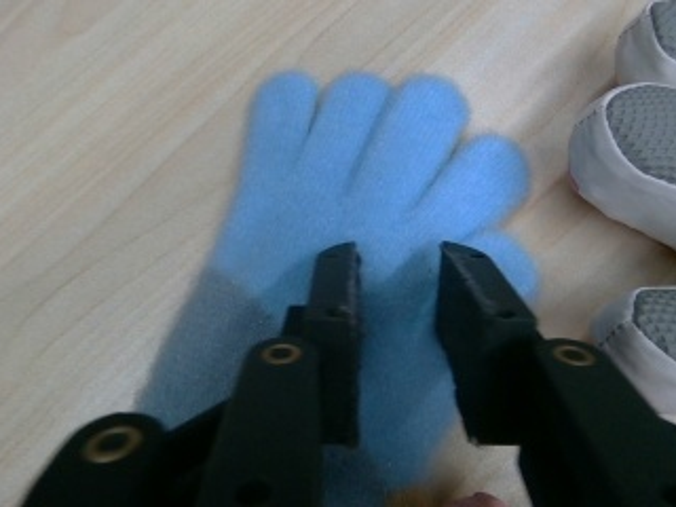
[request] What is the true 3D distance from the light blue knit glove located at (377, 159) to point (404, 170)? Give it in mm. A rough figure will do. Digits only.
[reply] 8
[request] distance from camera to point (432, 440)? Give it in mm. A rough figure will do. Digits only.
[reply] 108
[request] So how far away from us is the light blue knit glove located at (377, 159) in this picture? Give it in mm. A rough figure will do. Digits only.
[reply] 124
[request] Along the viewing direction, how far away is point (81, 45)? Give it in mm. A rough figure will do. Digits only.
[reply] 140
